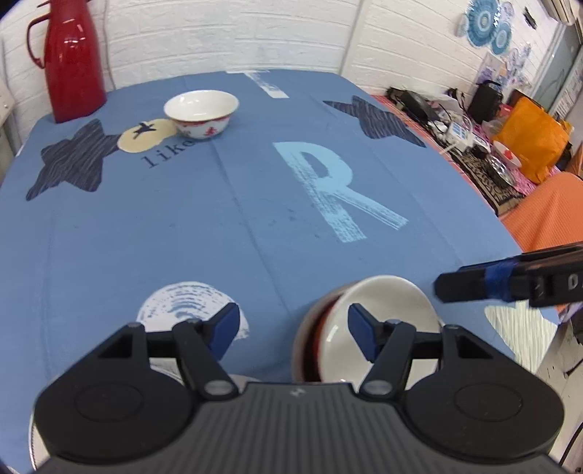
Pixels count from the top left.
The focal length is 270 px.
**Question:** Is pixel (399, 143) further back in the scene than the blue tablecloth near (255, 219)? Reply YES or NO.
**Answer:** YES

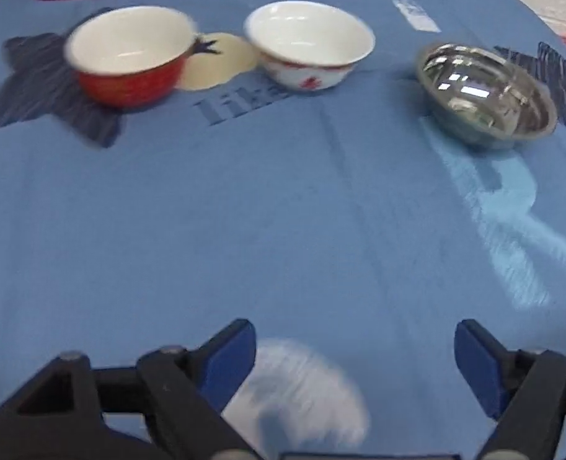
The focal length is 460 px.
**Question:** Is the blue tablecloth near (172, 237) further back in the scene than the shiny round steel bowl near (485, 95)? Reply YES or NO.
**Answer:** NO

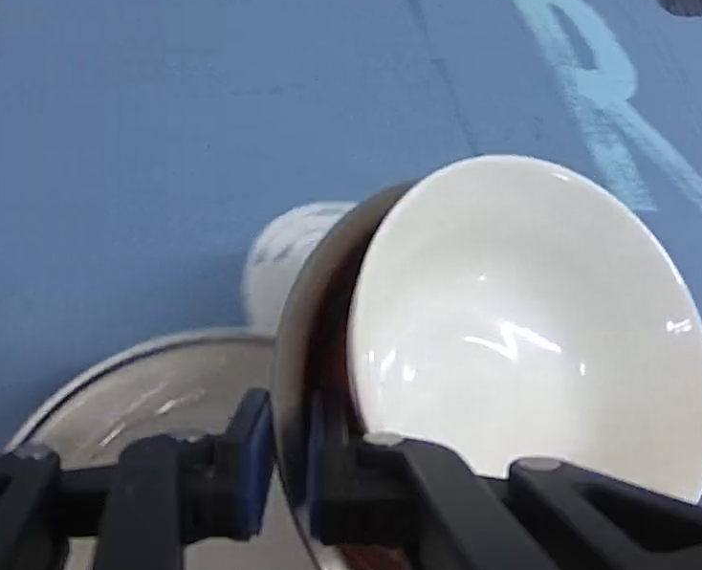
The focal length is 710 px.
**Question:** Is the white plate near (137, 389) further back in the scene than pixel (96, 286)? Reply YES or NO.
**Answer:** NO

